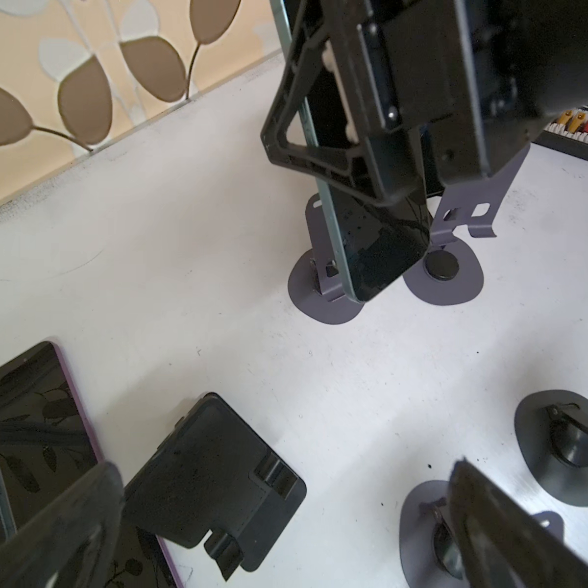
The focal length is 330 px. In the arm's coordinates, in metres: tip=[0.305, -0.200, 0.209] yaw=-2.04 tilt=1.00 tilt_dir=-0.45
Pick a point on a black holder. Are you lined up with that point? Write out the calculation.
Black holder: pixel (219, 473)
Going straight down, the gripper lands at: (291, 488)
Gap right in the image ≈ -0.043 m
Gap up in the image ≈ 0.006 m
Image right, in the arm's axes = (cos(yaw), sin(yaw)) = (cos(-2.04), sin(-2.04)) = (-0.452, -0.892)
Image up, in the arm's axes = (-sin(yaw), cos(yaw)) = (0.892, -0.452)
Move = gap right × image right + gap up × image up = -0.043 × (-0.452, -0.892) + 0.006 × (0.892, -0.452) = (0.025, 0.036) m
New position = tip + move = (0.305, -0.200) + (0.025, 0.036) = (0.330, -0.164) m
Distance to move = √(0.025² + 0.036²) = 0.044 m
Lined up (within 0.02 m)? 0.044 ≥ 0.02, so no
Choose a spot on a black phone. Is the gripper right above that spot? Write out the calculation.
Black phone: pixel (376, 244)
Going straight down, the gripper lands at: (291, 488)
Gap right in the image ≈ 0.050 m
Gap up in the image ≈ 0.112 m
Image right, in the arm's axes = (cos(yaw), sin(yaw)) = (cos(-2.04), sin(-2.04)) = (-0.452, -0.892)
Image up, in the arm's axes = (-sin(yaw), cos(yaw)) = (0.892, -0.452)
Move = gap right × image right + gap up × image up = 0.050 × (-0.452, -0.892) + 0.112 × (0.892, -0.452) = (0.077, -0.095) m
New position = tip + move = (0.305, -0.200) + (0.077, -0.095) = (0.382, -0.295) m
Distance to move = √(0.077² + (-0.095)²) = 0.122 m
Lined up (within 0.02 m)? 0.122 ≥ 0.02, so no
